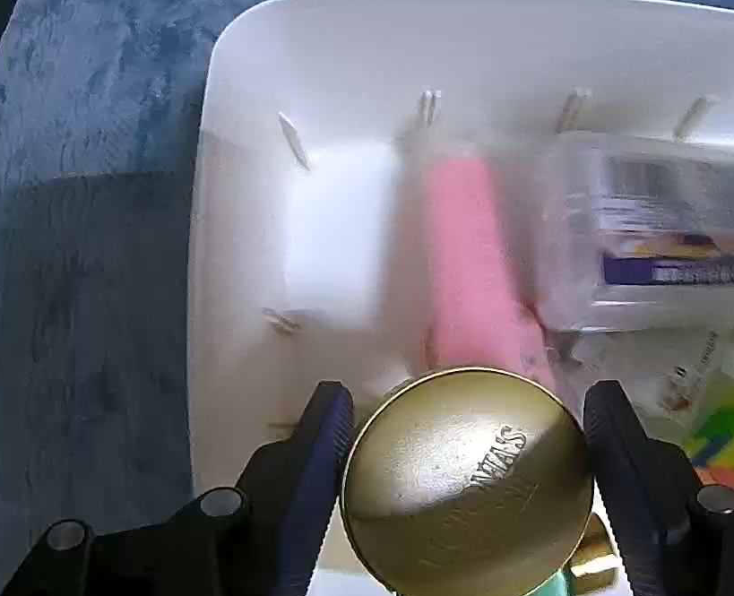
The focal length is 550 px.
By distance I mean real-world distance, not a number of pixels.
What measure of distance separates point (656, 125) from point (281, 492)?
0.211 metres

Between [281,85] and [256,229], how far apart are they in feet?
0.161

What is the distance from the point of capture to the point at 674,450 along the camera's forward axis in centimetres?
8.3

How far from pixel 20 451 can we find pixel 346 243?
0.175 metres

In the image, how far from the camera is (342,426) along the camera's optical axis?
11.4cm

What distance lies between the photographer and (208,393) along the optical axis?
12.5cm

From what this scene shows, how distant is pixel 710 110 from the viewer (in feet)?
0.629

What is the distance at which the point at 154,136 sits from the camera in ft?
0.758

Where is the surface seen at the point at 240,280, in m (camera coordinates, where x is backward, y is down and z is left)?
(-0.155, -0.004, 0.036)

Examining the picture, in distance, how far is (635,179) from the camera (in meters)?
0.157

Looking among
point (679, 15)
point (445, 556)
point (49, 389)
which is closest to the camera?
point (445, 556)

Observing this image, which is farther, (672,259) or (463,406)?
(672,259)

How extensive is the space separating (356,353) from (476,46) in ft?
0.380

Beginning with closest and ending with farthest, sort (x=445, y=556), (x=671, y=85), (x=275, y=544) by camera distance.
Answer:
(x=275, y=544), (x=445, y=556), (x=671, y=85)

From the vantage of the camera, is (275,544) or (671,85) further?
(671,85)

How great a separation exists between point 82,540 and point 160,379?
13.9cm

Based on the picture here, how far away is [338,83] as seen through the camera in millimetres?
181

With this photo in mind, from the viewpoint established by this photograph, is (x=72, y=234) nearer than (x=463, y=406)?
No

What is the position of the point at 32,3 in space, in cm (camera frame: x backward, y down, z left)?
(-26.1, -17.2, 21.9)

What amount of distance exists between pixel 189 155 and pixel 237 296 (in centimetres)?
10.6

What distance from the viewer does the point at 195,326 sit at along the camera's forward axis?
12.2 cm

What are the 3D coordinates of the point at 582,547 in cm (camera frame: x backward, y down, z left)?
(-15.5, 8.2, -6.6)

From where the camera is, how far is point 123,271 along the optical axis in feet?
0.715
